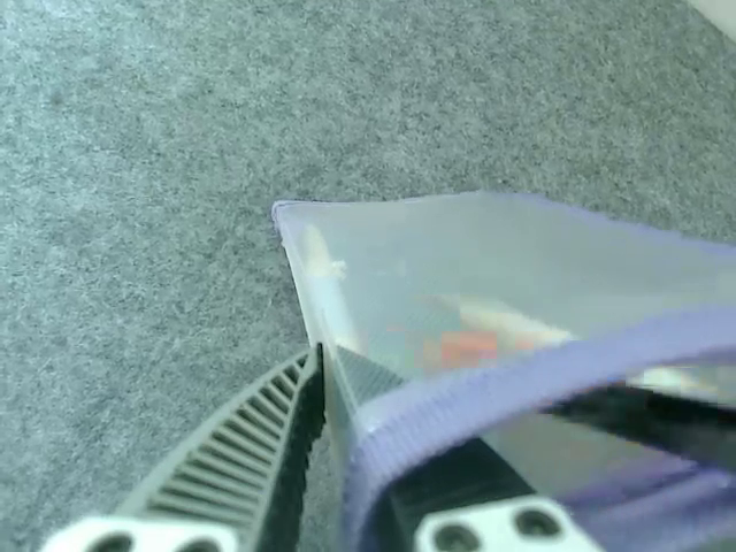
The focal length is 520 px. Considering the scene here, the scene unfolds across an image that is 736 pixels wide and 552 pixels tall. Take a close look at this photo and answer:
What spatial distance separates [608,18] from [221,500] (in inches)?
15.87

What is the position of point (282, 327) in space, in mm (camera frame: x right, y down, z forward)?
(-43, 26, 267)

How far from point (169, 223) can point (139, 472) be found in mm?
118

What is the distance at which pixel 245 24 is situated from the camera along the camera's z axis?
0.290 m

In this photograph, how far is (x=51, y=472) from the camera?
22.9 cm

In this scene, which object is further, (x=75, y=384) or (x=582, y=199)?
(x=582, y=199)

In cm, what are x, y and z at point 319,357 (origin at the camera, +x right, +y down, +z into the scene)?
(-1.3, 2.2, 14.3)

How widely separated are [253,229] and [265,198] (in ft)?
0.060

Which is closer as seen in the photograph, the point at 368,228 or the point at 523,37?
the point at 368,228

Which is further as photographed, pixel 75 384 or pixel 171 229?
pixel 171 229

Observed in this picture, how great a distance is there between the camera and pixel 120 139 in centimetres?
26.1

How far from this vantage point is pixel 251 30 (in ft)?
0.951

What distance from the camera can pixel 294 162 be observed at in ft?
0.931

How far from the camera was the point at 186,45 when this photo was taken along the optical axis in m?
0.278

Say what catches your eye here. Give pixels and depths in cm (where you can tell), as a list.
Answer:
- grey carpet (139,173): 26.1 cm
- pouch (495,277)

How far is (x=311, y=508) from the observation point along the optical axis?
0.841 feet

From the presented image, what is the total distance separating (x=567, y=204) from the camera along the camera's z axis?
0.329 metres
